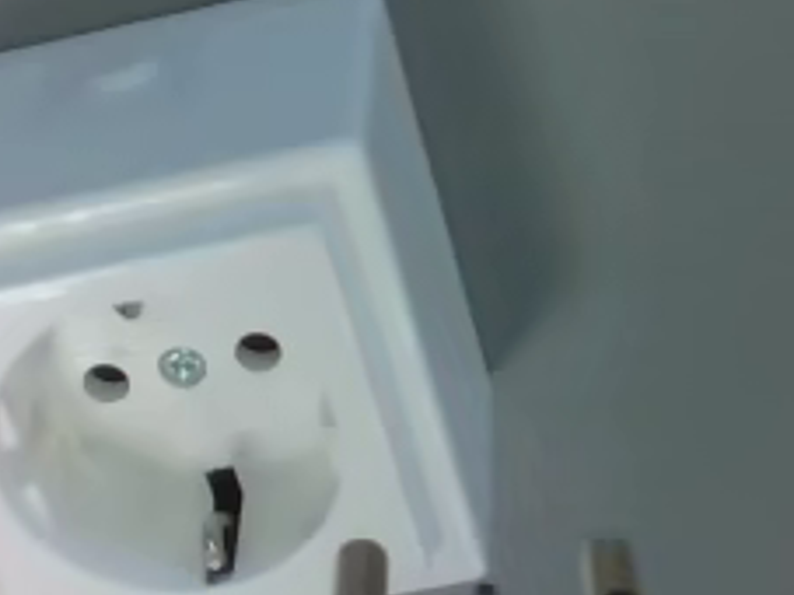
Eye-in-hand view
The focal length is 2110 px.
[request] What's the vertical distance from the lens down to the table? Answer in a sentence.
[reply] The camera is 23.8cm above the table.
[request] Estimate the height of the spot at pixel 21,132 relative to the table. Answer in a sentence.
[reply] Measured up from the table, the spot at pixel 21,132 is at 2.5cm.
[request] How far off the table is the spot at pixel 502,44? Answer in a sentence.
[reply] The spot at pixel 502,44 is 0.0cm above the table.
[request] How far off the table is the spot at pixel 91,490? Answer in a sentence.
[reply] The spot at pixel 91,490 is 4.1cm above the table.
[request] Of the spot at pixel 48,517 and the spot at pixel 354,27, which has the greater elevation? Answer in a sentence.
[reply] The one that's higher is the spot at pixel 48,517.
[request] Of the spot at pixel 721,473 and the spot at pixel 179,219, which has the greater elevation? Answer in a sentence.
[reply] The one that's higher is the spot at pixel 179,219.
